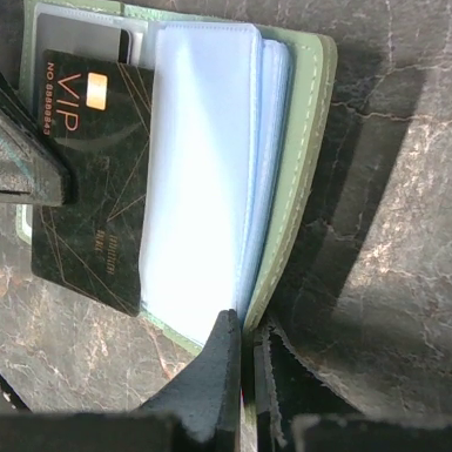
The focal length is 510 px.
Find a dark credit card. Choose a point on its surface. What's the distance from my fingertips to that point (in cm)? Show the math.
Where the fingertips would meet: at (250, 320), depth: about 15.0 cm
Dark credit card: at (94, 117), depth: about 17.5 cm
Ahead = object depth - fingertip depth = 17.5 - 15.0 = 2.5 cm
Right of the fingertips: about -5.4 cm
Down from the fingertips: about -6.7 cm
Distance = sqrt(ahead^2 + right^2 + down^2) = sqrt(2.5^2 + (-5.4)^2 + (-6.7)^2) = 9.0 cm
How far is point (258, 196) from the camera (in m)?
0.130
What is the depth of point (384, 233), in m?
0.127
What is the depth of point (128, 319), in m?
0.198
